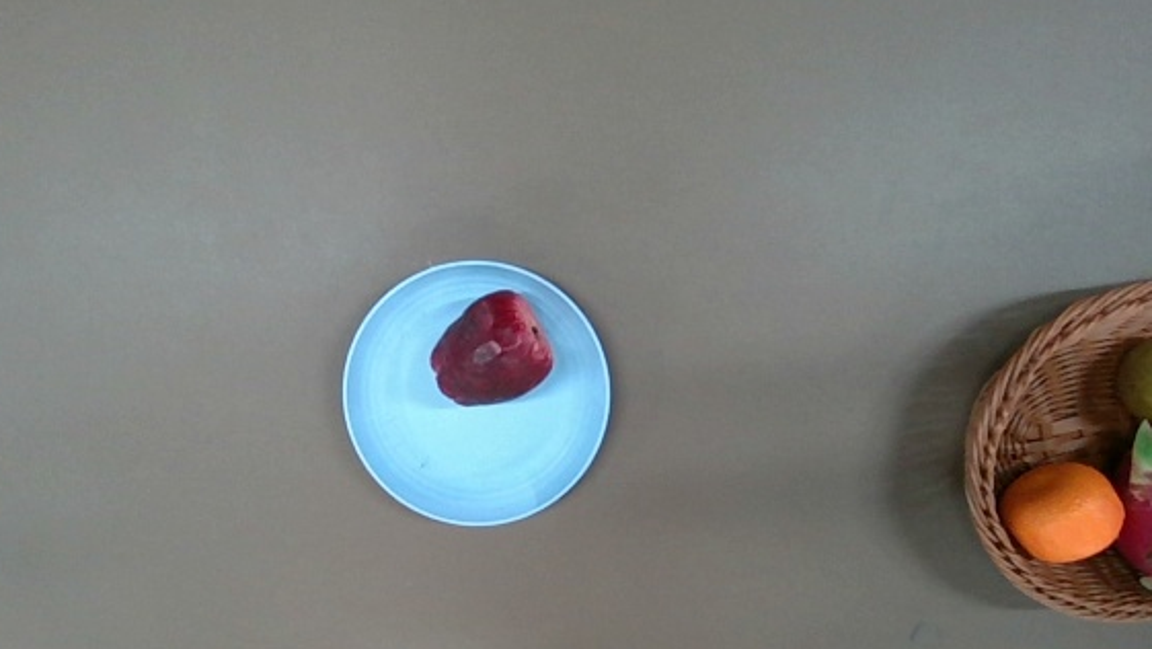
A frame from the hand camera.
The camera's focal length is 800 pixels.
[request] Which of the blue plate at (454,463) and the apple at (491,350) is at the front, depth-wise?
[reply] the apple
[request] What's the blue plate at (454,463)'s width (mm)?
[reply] 201 millimeters
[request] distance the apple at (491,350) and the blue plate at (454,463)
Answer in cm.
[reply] 12.2 centimeters
